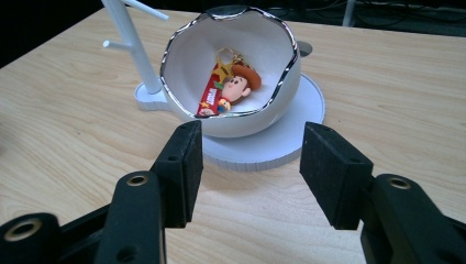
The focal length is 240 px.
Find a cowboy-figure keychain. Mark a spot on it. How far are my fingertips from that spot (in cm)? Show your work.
Where the fingertips would meet: at (251, 145), depth ≈ 11.2 cm
Cowboy-figure keychain: at (235, 79), depth ≈ 27.0 cm
Forward = object depth - fingertip depth = 27.0 - 11.2 = 15.8 cm
Right of the fingertips ≈ -0.5 cm
Down from the fingertips ≈ -6.5 cm
Total distance = sqrt(forward^2 + right^2 + down^2) = sqrt(15.8^2 + (-0.5)^2 + (-6.5)^2) = 17.1 cm
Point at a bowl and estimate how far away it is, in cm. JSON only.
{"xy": [240, 29], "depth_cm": 26.7}
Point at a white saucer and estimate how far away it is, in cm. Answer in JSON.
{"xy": [261, 151], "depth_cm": 24.2}
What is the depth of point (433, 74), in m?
0.295
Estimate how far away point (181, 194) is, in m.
0.075
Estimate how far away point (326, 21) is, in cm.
162.6
